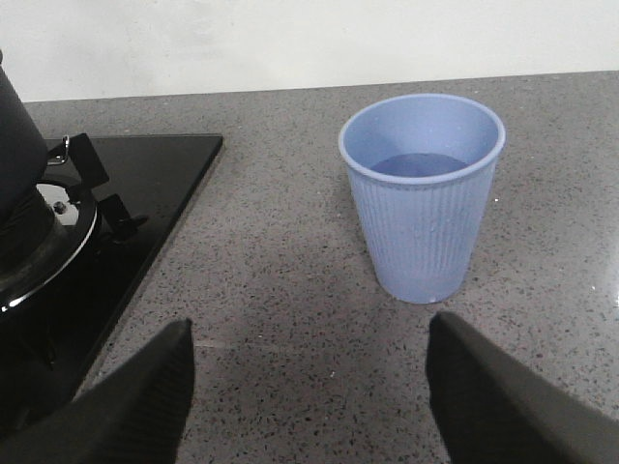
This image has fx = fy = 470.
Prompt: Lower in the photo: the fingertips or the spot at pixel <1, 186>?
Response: the fingertips

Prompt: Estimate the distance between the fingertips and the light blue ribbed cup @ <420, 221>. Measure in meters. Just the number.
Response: 0.131

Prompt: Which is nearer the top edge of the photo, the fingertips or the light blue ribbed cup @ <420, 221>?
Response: the light blue ribbed cup @ <420, 221>

